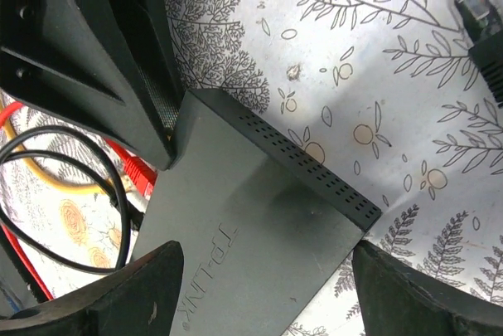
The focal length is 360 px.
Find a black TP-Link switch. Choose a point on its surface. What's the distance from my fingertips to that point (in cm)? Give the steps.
Where the fingertips would meet: at (266, 247), depth ~ 14.9 cm
Black TP-Link switch: at (266, 219), depth ~ 15.5 cm
Ahead = object depth - fingertip depth = 15.5 - 14.9 = 0.6 cm
Right of the fingertips ~ 0.0 cm
Down from the fingertips ~ -1.1 cm
Total distance = sqrt(ahead**2 + right**2 + down**2) = sqrt(0.6**2 + 0.0**2 + (-1.1)**2) = 1.3 cm
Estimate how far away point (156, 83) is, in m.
0.175
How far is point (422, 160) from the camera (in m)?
0.140
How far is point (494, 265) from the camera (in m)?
0.137
